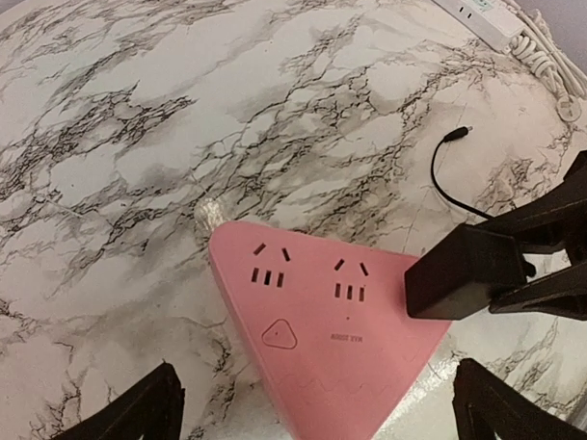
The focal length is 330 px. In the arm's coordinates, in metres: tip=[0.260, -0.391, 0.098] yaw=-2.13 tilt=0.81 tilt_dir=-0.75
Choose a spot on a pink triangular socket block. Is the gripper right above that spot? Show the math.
Pink triangular socket block: pixel (337, 349)
Going straight down, the gripper lands at: (298, 369)
Error right in the image: about 0.019 m
Error up in the image: about 0.009 m
Image right, in the arm's axes = (cos(yaw), sin(yaw)) = (cos(-2.13), sin(-2.13)) = (-0.531, -0.848)
Image up, in the arm's axes = (-sin(yaw), cos(yaw)) = (0.848, -0.531)
Move = error right * image right + error up * image up = 0.019 * (-0.531, -0.848) + 0.009 * (0.848, -0.531) = (-0.002, -0.021) m
Target = tip + move = (0.260, -0.391) + (-0.002, -0.021) = (0.258, -0.412) m
Length of the move = sqrt((-0.002)^2 + (-0.021)^2) = 0.021 m
Lined up (within 0.02 m)? 0.021 >= 0.02, so no
